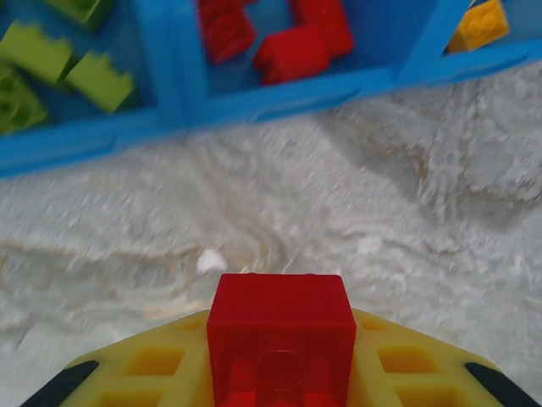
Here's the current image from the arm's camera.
If I drew a straight line from the lime green brick seen at <47, 58> to the lime green lego seen at <110, 89>, how long would it be? Roughly is fine. Say it as you would aloud. -> four centimetres
will need to grip the lime green lego seen at <110, 89>, how wide is it
Roughly is fine. Say it as you would aloud. -> two centimetres
How far away does the lime green brick seen at <47, 58> sit from the point where this was shot? Roughly is fine. Say it as you would aloud. -> eighteen centimetres
